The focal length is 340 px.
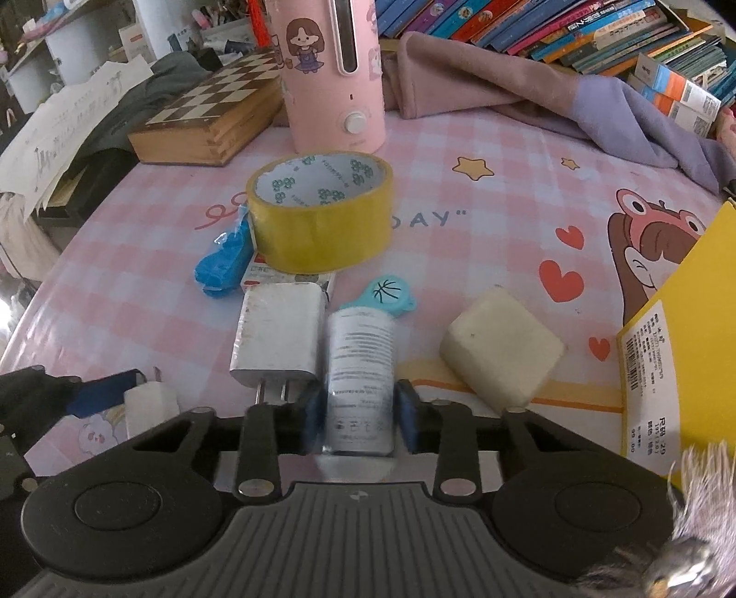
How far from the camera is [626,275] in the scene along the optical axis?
0.199 metres

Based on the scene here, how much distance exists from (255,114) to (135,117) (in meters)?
0.194

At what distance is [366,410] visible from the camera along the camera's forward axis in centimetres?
12.4

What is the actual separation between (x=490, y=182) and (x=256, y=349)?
0.732 feet

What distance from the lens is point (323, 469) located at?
120 mm

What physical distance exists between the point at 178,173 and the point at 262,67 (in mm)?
184

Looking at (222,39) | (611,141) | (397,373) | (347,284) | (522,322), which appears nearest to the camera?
(522,322)

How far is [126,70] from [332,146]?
1.532 ft

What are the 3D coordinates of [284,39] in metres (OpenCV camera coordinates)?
(-0.053, -0.197, 0.192)

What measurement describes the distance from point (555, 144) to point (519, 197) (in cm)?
12.4

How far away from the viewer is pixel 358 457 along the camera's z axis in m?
0.117

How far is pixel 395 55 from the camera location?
31.1 cm

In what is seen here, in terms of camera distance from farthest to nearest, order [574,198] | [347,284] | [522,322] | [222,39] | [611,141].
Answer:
[222,39]
[611,141]
[574,198]
[347,284]
[522,322]

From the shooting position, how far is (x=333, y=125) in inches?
9.88

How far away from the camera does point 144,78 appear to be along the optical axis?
1.054 feet

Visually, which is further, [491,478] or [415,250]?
[415,250]

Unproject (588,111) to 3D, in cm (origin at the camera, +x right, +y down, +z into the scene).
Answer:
(24.7, -20.9, 25.9)

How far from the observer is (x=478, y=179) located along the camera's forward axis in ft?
0.859

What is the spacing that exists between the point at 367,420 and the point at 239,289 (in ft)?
0.452

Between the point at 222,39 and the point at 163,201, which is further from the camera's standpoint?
the point at 222,39

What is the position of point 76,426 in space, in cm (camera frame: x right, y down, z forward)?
(-19.9, 8.5, 17.2)

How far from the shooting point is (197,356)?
195 millimetres

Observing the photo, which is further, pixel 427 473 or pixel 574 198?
pixel 574 198
